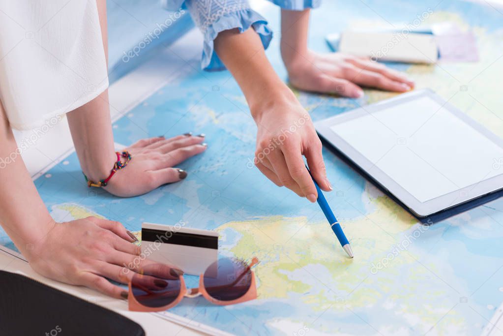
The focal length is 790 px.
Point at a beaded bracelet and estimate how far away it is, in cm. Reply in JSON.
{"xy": [113, 170], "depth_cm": 100.6}
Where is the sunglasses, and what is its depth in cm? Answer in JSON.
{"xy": [210, 287], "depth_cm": 87.2}
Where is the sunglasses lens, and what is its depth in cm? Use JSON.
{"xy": [227, 279], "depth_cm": 87.5}
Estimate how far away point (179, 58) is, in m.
1.276
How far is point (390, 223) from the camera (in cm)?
96.8
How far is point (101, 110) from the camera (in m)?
0.967
